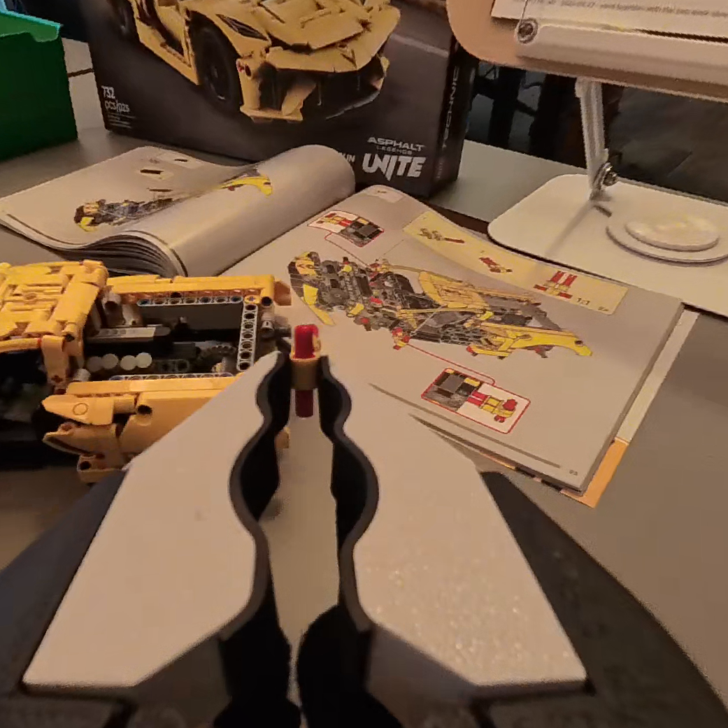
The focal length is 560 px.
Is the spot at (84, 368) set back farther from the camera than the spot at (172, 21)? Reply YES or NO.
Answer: NO.
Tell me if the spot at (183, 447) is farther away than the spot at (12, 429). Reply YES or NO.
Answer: NO.
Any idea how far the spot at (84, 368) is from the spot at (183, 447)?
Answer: Approx. 18.7 cm.
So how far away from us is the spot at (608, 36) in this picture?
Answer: Approx. 33.0 cm.
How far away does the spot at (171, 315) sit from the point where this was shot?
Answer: Approx. 29.4 cm.
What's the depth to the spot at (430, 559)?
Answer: Approx. 7.8 cm.
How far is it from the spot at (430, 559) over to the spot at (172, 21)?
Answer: Approx. 58.8 cm.
